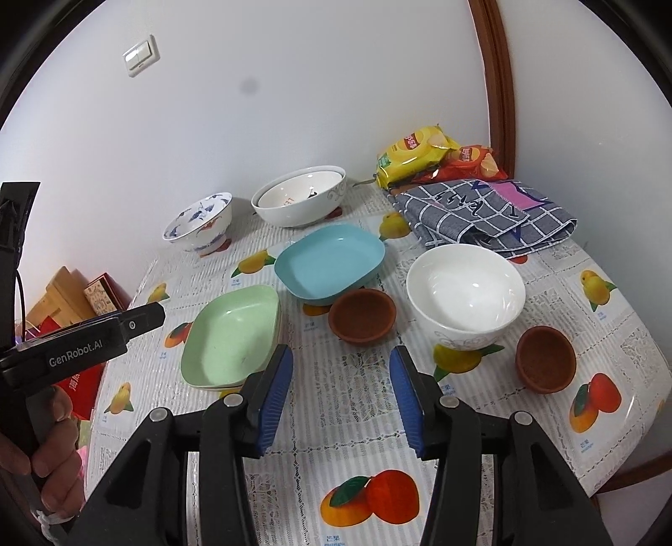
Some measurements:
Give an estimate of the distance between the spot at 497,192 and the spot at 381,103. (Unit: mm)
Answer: 329
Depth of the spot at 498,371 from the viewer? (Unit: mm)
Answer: 213
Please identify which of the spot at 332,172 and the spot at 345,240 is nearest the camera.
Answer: spot at 345,240
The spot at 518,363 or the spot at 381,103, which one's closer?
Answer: spot at 518,363
